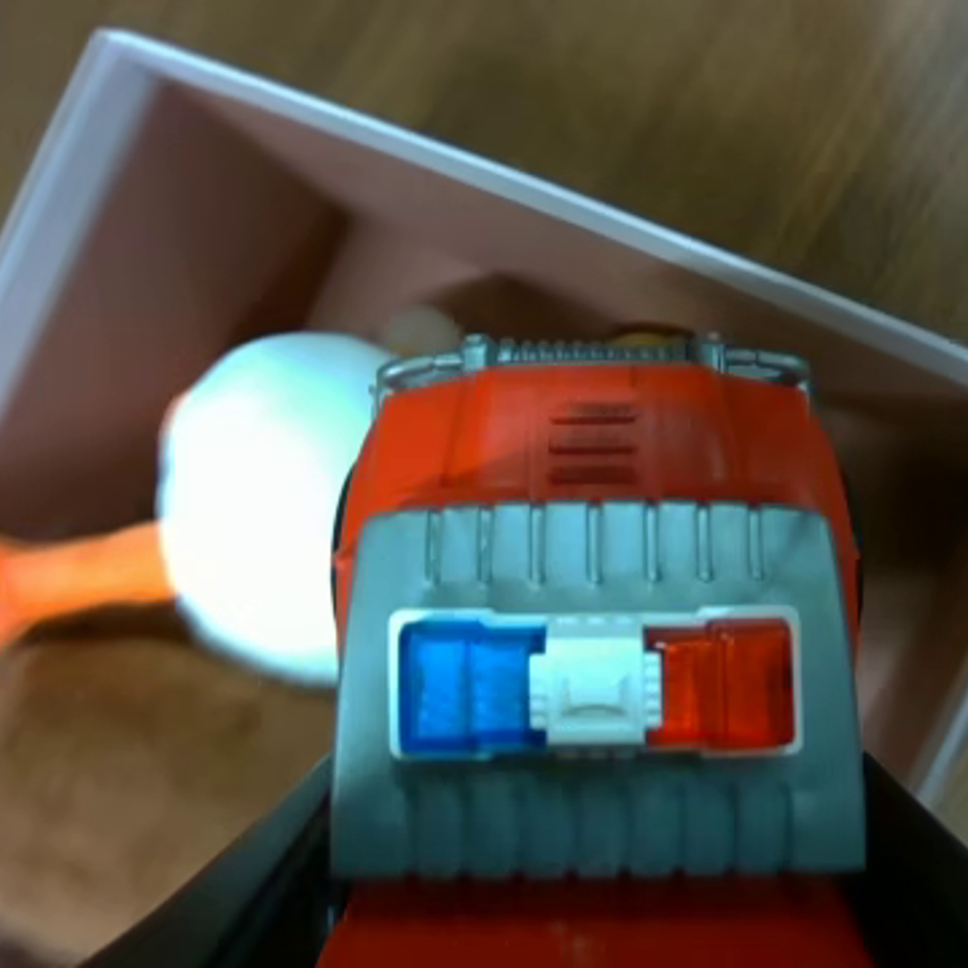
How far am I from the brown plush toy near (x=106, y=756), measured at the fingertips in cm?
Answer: about 11.1 centimetres
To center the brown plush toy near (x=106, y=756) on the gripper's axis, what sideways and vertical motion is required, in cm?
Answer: left 9.0 centimetres, down 4.2 centimetres
